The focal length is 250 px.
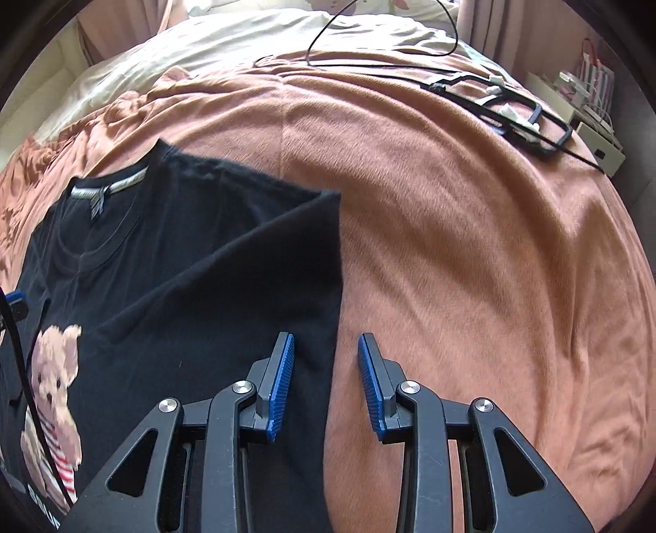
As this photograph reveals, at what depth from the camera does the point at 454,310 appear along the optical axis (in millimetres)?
115

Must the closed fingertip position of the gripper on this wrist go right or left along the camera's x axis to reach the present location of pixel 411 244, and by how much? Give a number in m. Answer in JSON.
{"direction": "right", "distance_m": 0.041}

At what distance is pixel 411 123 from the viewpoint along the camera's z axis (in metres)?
0.141

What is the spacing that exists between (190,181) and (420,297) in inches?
7.09

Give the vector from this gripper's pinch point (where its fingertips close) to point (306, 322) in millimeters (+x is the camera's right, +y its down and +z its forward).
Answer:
(-11, -14, 5)

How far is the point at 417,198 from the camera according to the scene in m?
0.125

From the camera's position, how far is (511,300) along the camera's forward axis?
0.110 m

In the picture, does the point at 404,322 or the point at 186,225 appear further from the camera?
the point at 186,225

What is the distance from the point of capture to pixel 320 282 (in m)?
0.140

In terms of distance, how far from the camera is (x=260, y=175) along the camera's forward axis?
0.155 metres

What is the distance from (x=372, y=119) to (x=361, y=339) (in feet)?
0.442

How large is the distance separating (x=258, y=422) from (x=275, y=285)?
0.078m

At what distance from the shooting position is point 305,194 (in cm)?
13.7

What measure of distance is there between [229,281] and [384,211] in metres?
0.092

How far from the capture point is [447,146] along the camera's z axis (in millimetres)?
132

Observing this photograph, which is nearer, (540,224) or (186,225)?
(540,224)

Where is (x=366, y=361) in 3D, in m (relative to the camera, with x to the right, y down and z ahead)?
(0.017, 0.035, 0.106)

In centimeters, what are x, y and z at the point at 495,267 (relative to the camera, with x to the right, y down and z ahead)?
(8.5, -0.6, 11.3)

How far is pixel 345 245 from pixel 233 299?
0.069m

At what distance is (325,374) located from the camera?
0.125 meters

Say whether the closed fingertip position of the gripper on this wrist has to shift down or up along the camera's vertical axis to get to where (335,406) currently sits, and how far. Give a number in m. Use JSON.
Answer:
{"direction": "down", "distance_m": 0.027}

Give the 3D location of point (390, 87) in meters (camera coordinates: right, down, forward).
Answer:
(0.048, -0.143, 0.153)

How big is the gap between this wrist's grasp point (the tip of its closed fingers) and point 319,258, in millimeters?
49

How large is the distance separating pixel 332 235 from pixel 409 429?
101 mm
